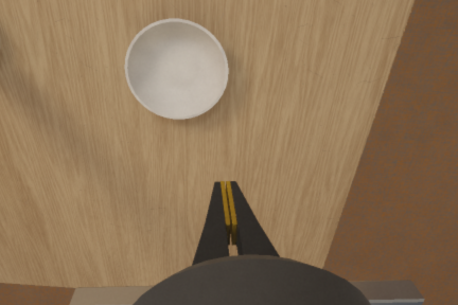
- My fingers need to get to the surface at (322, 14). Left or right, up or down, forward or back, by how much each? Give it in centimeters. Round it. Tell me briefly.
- Estimate: 12 centimeters to the right, 5 centimeters up and 21 centimeters forward.
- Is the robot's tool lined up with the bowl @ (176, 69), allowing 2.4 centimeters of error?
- No.
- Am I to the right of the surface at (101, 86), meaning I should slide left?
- Yes.
